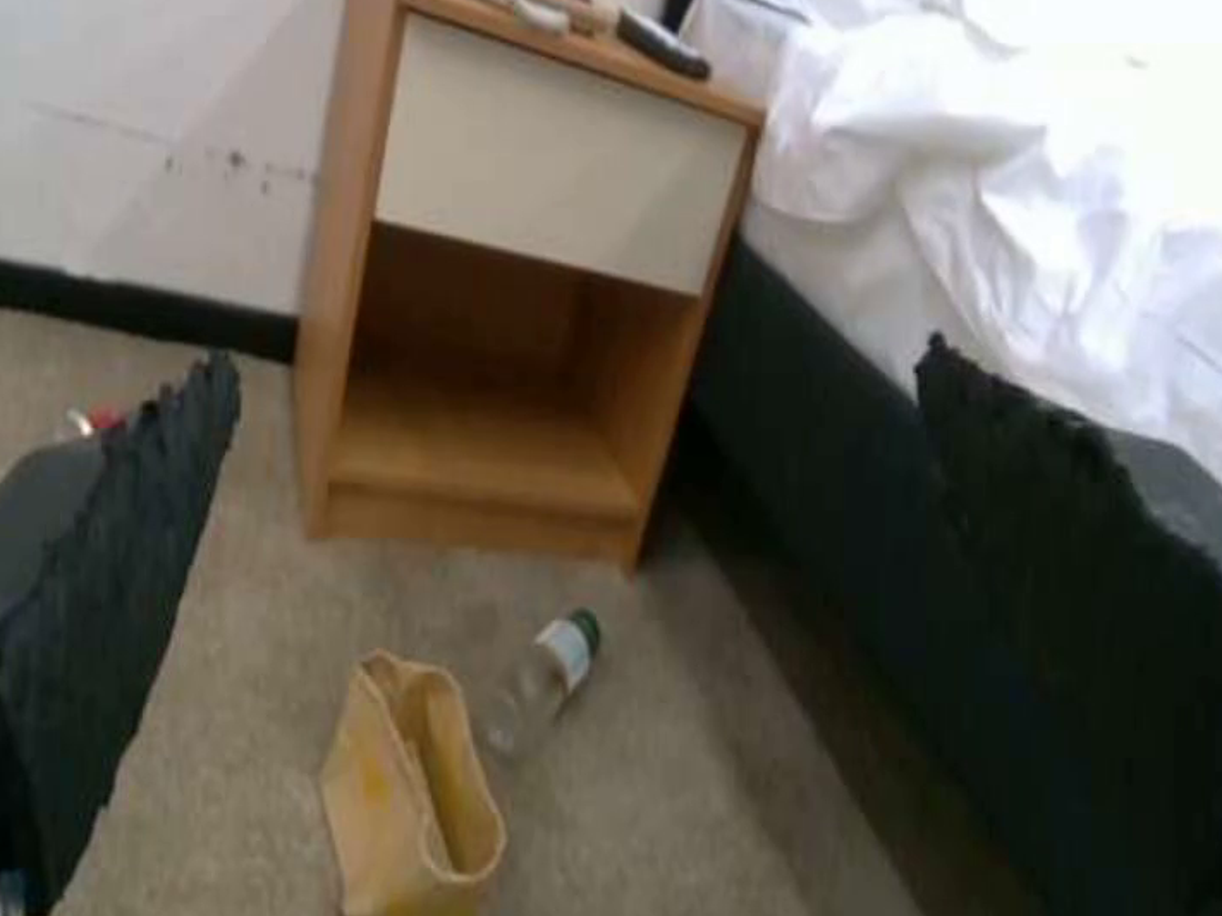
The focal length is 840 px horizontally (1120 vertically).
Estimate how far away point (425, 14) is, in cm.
72.7
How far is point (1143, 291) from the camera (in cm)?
49.0
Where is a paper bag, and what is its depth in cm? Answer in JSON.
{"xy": [411, 793], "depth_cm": 64.2}
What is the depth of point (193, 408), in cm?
11.1
